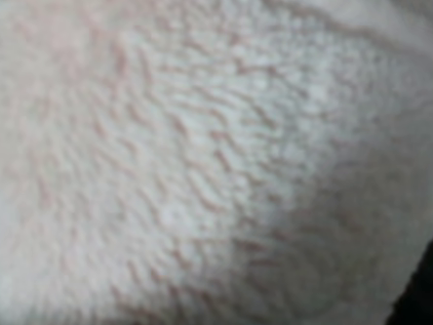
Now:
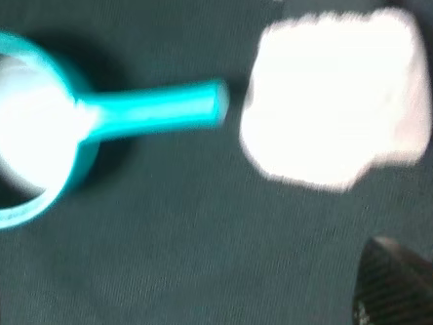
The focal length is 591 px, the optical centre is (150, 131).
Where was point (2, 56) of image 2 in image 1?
out of view
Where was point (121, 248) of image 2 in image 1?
out of view
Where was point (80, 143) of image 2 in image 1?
out of view
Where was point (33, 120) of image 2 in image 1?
out of view
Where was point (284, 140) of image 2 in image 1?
out of view
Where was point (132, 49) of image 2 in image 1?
out of view
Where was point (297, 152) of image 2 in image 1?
out of view
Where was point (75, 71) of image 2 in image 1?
out of view
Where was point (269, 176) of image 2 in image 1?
out of view
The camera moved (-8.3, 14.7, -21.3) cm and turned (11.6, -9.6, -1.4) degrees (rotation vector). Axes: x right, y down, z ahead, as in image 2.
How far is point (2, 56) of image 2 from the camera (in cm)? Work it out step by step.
In image 1: out of view, so can't triangulate
Estimated depth ≈ 38.7 cm
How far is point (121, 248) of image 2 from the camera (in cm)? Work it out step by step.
In image 1: out of view, so can't triangulate
Estimated depth ≈ 39.1 cm
